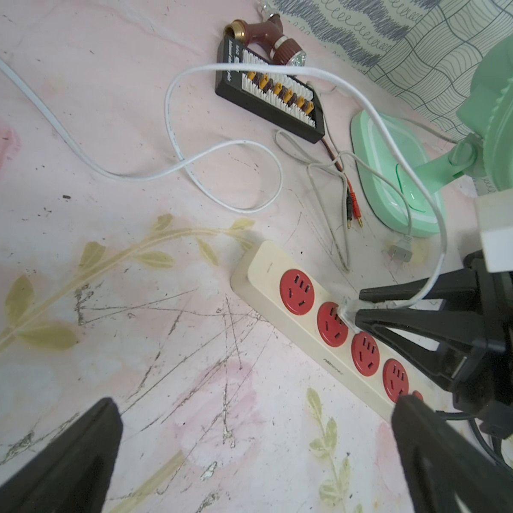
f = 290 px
Q: Looking at the image, does the cream power strip sit to the right of the end effector? (yes/no)
A: yes
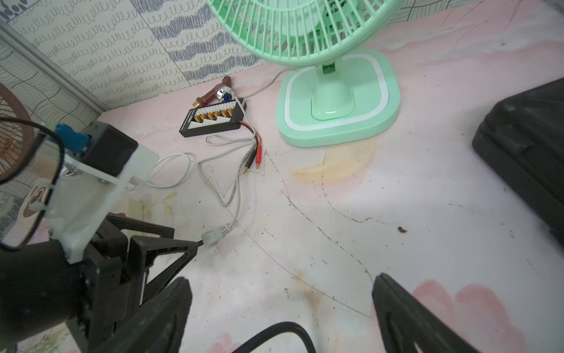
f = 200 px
Q: Looking at the image, does the white plug sit to the right of the end effector? (yes/no)
A: no
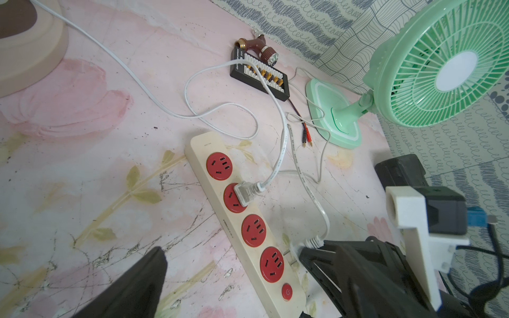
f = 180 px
Q: Looking at the image, does the cream power strip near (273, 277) sit to the right of the end effector? (yes/no)
A: yes
